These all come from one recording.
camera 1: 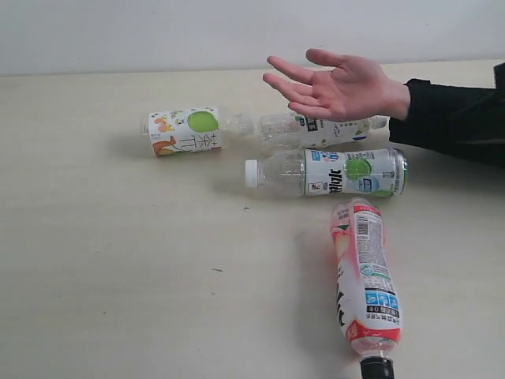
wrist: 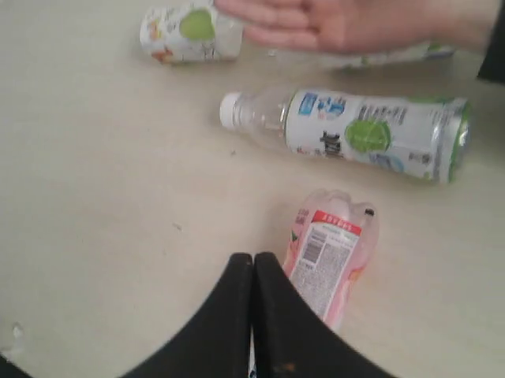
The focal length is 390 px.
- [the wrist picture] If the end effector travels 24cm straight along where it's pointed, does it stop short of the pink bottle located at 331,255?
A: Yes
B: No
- B
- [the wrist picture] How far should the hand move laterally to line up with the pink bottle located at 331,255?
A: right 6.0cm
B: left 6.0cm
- A
